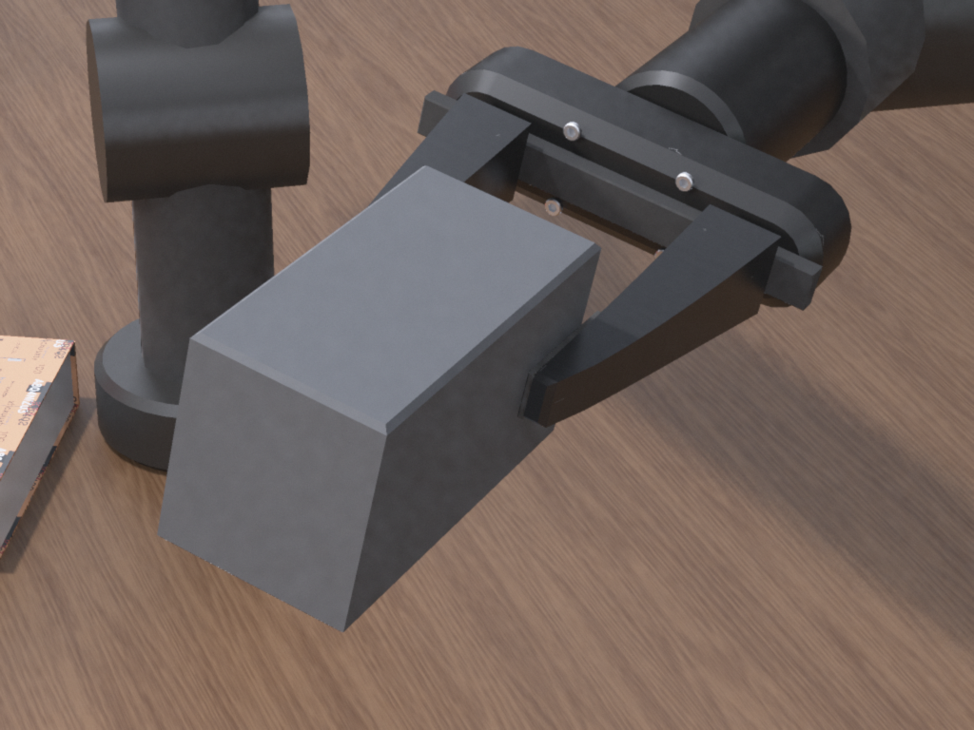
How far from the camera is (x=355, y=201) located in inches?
56.35

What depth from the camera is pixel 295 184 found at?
115.9 cm

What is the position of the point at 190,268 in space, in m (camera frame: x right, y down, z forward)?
(-0.126, -0.041, 1.165)

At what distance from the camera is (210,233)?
3.794 ft

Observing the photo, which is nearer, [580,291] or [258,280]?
[580,291]

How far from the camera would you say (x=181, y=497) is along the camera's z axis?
0.611 m

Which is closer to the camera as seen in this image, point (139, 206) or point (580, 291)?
point (580, 291)

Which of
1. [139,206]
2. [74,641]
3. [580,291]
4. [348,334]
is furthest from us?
[139,206]

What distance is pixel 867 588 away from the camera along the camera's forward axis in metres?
1.121

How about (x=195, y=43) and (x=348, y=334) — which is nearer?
(x=348, y=334)

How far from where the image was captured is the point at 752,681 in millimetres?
1065

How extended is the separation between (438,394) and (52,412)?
643 millimetres

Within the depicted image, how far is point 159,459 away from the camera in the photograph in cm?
119.0

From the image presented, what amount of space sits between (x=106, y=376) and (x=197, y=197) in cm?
10.3

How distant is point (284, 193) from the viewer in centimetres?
144.0

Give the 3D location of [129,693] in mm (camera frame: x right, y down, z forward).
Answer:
(-137, 126, 1056)

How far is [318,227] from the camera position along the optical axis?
140.5 cm

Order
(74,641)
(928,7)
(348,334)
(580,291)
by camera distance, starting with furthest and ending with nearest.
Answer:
(74,641) > (928,7) > (580,291) > (348,334)

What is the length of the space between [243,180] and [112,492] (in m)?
0.149

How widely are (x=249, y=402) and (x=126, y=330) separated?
65.7 cm

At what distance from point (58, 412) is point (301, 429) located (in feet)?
2.139

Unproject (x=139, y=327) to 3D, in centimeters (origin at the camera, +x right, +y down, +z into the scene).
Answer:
(-15.7, -1.7, 123.8)

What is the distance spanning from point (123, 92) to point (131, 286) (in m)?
0.245
